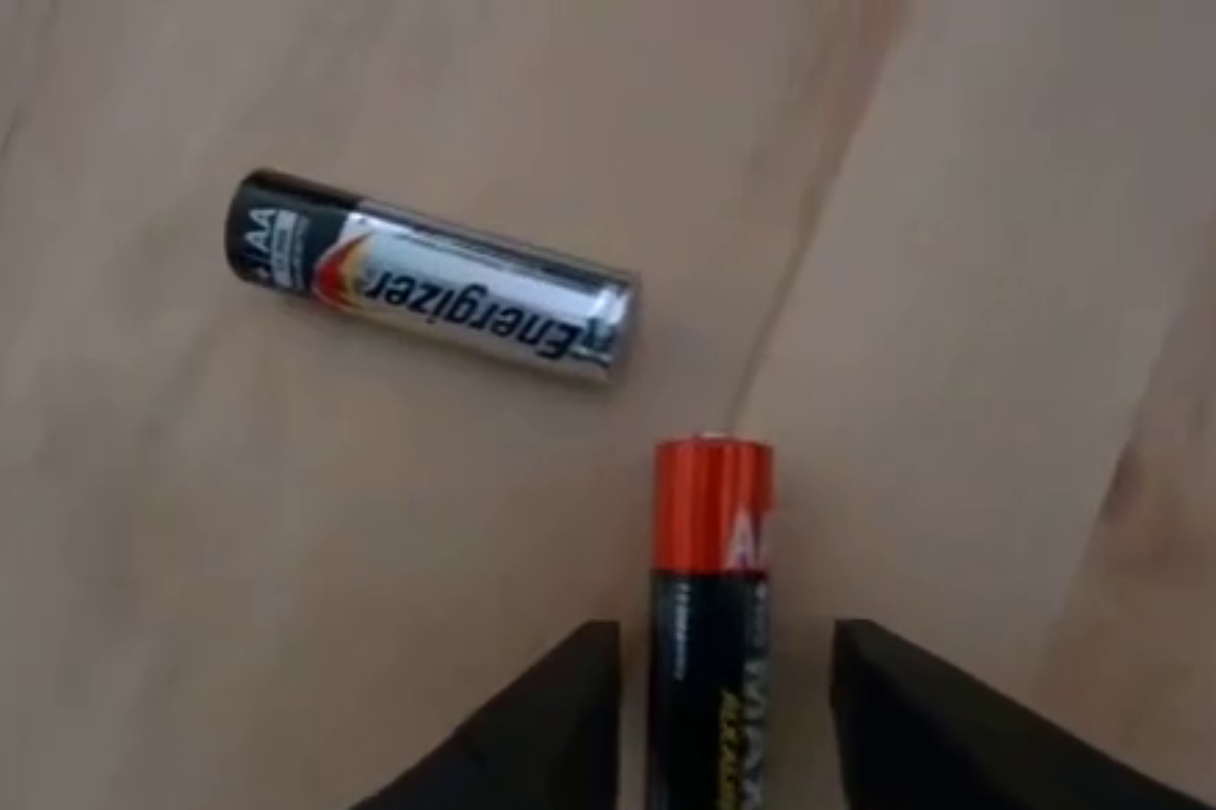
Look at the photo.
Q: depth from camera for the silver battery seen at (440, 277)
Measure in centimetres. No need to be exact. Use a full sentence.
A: Looking through the camera, the silver battery seen at (440, 277) is about 10 cm away.
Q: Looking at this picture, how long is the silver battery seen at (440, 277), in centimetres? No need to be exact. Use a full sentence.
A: The maximum extent of the silver battery seen at (440, 277) is roughly 5 cm.
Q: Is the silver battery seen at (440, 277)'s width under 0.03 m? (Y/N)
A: Y
